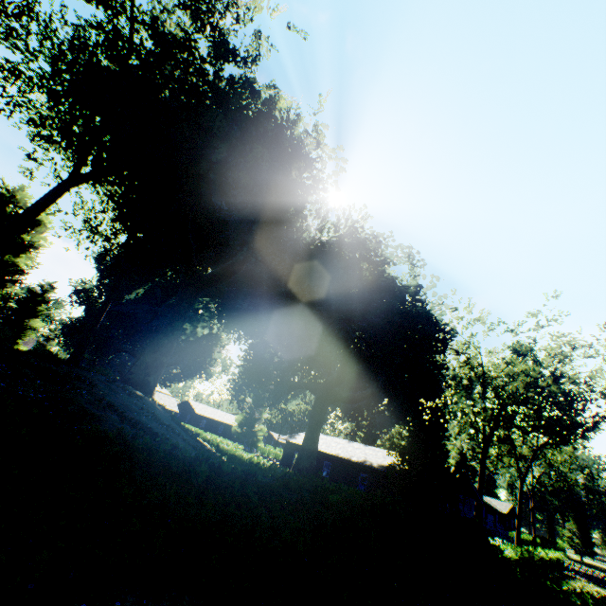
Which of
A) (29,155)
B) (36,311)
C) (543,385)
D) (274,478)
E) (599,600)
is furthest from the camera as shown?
(36,311)

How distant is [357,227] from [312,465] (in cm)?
2300

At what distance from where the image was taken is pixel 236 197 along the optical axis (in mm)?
24406

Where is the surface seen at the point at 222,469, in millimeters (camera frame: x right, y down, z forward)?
(-1638, 3402, 6203)

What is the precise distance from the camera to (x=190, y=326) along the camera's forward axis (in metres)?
35.2

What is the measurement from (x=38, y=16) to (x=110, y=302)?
18207 mm

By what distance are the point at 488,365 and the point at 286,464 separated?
28387 millimetres

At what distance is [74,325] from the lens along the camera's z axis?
50125mm

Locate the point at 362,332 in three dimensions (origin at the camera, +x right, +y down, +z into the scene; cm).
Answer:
(545, 275, 2792)

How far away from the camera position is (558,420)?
106 ft

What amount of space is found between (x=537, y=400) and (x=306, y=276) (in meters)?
28.8

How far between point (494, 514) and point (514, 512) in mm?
9615

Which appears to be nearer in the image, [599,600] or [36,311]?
[599,600]

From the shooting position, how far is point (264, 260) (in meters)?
27.8

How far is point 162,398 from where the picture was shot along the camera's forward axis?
59.9 metres

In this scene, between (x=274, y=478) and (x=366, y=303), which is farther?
(x=366, y=303)

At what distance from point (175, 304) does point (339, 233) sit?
1608cm

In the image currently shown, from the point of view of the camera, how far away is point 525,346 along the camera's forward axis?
116 ft

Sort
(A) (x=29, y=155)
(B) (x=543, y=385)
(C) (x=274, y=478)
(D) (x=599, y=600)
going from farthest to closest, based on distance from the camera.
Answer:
1. (B) (x=543, y=385)
2. (A) (x=29, y=155)
3. (D) (x=599, y=600)
4. (C) (x=274, y=478)

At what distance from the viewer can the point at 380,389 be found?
30.8 meters

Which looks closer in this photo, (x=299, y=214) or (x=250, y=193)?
(x=250, y=193)

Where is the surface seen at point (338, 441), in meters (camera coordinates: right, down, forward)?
(4.67, 18.26, 39.88)

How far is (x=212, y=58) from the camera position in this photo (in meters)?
12.1
